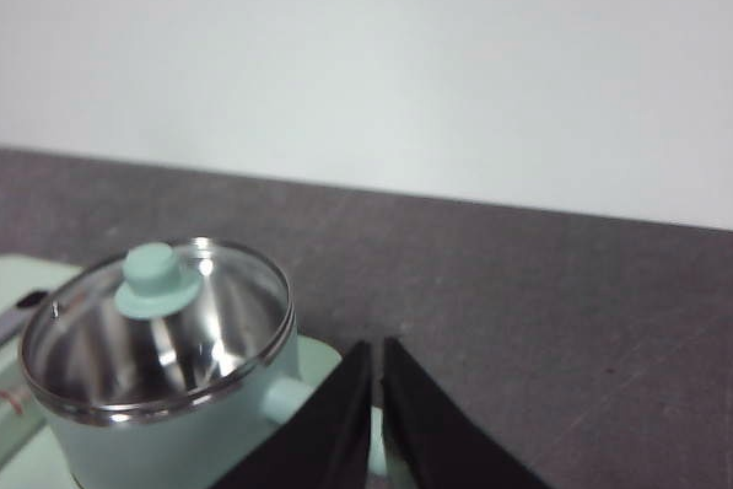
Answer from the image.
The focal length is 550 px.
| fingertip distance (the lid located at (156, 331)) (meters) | 0.29 |
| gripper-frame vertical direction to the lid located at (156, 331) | down |
